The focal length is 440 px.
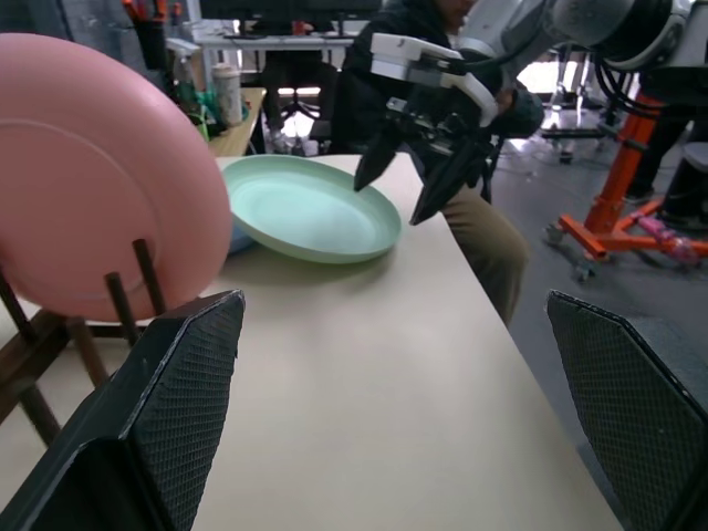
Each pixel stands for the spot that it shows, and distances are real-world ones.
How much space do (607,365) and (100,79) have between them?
25.4cm

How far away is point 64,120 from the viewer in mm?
227

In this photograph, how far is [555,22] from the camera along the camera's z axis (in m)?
0.342

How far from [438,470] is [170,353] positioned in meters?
0.205

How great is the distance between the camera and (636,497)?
0.226 feet

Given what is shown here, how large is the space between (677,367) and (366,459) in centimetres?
20.1

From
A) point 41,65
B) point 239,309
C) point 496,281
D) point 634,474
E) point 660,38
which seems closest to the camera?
point 634,474

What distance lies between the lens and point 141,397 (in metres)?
0.060

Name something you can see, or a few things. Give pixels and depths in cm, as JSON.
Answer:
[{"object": "seated person", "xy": [485, 241], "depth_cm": 88.2}]

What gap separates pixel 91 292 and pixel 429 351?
238mm

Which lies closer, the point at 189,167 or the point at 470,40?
the point at 189,167

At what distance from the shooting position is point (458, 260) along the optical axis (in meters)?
0.422

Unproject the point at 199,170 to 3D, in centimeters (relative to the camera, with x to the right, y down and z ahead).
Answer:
(-8.9, -5.6, 25.1)

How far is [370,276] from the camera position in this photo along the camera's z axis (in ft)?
1.301

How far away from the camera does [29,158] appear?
0.788 ft

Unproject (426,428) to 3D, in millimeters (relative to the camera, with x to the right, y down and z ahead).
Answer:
(43, 95, 258)

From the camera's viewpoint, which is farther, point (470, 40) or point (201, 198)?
point (470, 40)

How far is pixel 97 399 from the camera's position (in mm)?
62
